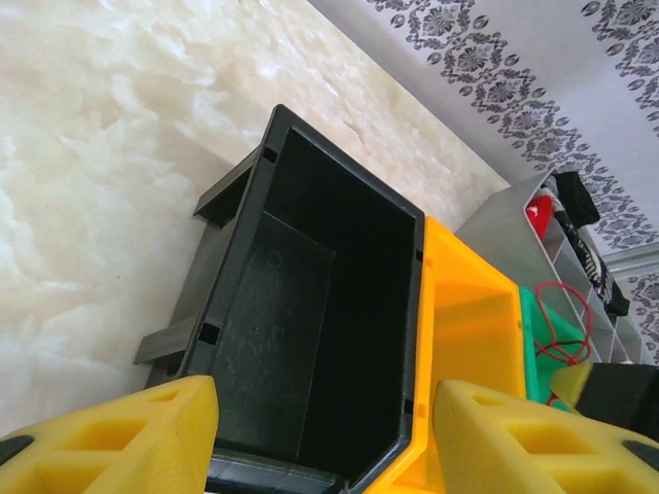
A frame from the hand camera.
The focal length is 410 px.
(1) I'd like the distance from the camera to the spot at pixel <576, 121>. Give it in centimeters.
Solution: 48.9
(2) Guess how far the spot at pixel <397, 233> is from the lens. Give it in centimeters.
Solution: 26.3
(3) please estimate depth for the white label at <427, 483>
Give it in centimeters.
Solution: not visible
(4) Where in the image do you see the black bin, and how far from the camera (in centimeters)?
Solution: <299, 298>, 27.5 centimeters
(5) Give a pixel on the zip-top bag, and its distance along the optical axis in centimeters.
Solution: not in view
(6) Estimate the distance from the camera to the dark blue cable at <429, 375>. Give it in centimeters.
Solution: not in view
